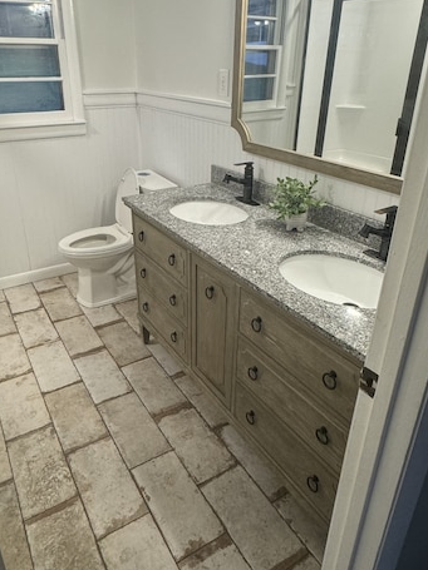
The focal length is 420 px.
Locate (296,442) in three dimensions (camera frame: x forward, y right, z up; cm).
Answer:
(144, 27, -51)

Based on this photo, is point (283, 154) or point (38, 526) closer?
point (38, 526)

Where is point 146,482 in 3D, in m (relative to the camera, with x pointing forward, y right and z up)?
(1.69, -0.27, -0.76)

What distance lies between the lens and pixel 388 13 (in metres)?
1.36

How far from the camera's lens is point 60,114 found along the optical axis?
271 cm

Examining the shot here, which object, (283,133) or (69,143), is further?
(69,143)

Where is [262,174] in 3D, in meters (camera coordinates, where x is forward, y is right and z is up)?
(2.04, 0.24, 0.56)

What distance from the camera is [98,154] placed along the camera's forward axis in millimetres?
2937

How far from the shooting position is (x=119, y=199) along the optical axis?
9.73 ft

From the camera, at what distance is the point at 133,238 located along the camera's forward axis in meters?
2.17

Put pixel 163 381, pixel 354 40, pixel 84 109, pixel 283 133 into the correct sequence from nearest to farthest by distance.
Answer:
1. pixel 354 40
2. pixel 283 133
3. pixel 163 381
4. pixel 84 109

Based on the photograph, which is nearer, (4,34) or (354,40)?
(354,40)

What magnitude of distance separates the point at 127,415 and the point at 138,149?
197 centimetres

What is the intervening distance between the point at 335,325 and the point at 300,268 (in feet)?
1.46

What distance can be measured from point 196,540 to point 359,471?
85cm

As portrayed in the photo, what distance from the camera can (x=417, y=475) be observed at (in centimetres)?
87

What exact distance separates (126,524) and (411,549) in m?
0.95

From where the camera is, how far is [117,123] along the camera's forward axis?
2.92 m

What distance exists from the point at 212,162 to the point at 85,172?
111 centimetres

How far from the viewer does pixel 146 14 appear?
2516mm

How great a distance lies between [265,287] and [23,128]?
2.15m

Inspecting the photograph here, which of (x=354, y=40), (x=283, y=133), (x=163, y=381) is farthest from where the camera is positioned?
(x=163, y=381)

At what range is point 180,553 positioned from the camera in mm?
1478
